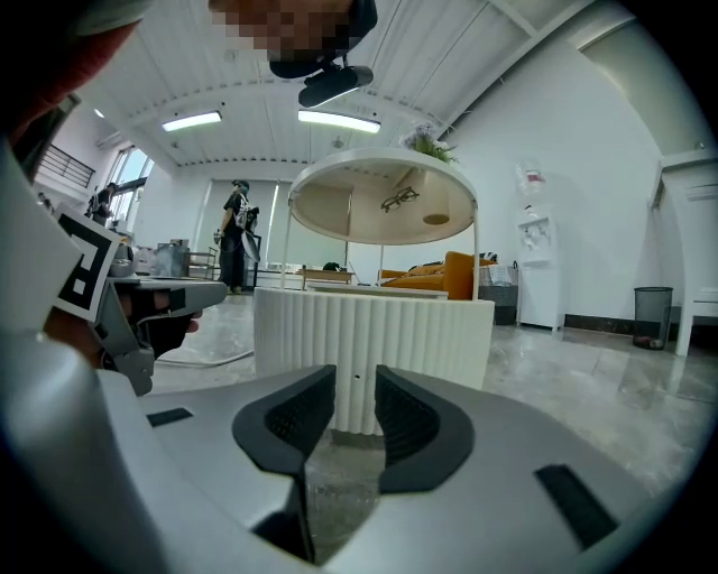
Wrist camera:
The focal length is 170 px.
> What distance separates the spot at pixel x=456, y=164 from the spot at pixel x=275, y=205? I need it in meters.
3.492 m
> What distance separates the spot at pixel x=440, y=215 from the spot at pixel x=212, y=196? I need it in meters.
4.798 m
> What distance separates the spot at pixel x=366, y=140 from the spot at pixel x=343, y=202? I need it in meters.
3.103 m
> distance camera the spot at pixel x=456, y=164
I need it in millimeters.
1862 mm
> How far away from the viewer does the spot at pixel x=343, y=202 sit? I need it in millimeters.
473 mm
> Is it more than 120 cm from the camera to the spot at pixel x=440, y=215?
no
